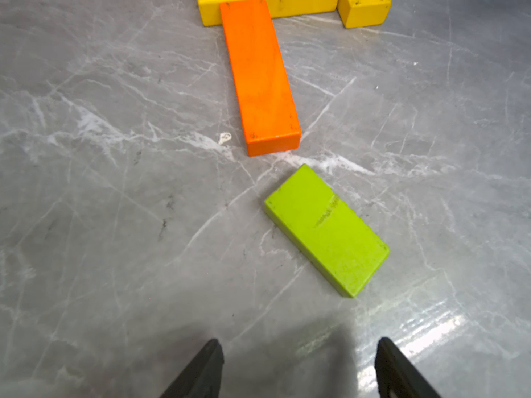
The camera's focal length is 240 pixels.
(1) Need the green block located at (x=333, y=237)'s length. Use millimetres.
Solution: 57 mm
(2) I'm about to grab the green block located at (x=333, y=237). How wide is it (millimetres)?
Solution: 30 mm
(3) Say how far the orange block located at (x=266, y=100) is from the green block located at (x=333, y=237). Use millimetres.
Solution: 76 mm
